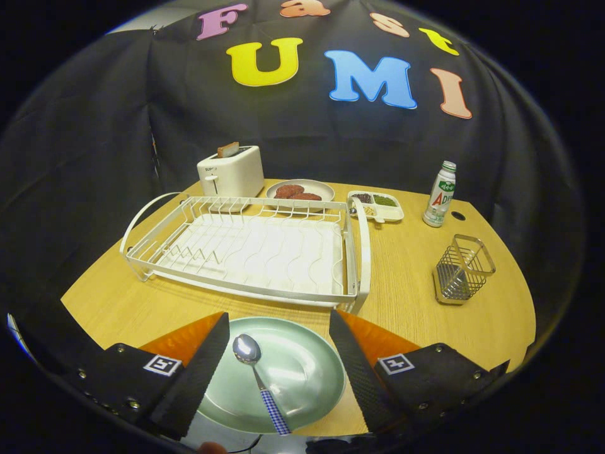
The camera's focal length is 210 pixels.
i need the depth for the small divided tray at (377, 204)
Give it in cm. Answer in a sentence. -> The small divided tray at (377, 204) lies at roughly 54.7 centimetres from the camera.
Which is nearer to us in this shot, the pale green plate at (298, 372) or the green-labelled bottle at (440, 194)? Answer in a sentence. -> Measured from the camera, the closer of the pale green plate at (298, 372) and the green-labelled bottle at (440, 194) is the pale green plate.
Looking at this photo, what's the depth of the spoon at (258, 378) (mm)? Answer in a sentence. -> Looking through the camera, the spoon at (258, 378) is about 168 millimetres away.
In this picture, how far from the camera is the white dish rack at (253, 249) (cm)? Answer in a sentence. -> Relative to the camera, the white dish rack at (253, 249) sits at a depth of 39.4 centimetres.
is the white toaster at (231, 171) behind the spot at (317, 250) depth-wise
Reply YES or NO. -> YES
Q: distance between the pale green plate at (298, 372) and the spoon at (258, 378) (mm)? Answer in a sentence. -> The segment joining the pale green plate at (298, 372) and the spoon at (258, 378) has a length of 47 millimetres.
